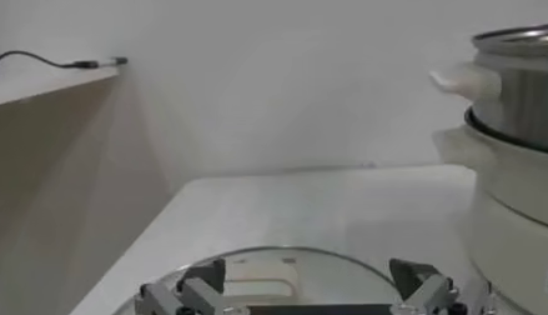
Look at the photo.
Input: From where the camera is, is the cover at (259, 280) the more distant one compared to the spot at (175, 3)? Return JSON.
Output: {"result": false}
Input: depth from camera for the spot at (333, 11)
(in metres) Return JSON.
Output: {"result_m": 0.633}
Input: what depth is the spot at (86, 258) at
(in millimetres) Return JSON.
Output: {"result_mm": 843}
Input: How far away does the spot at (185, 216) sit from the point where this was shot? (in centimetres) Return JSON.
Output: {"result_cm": 58.6}
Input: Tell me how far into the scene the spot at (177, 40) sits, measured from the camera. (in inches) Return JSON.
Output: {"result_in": 26.9}
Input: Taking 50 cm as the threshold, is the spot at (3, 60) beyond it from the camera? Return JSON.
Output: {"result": true}
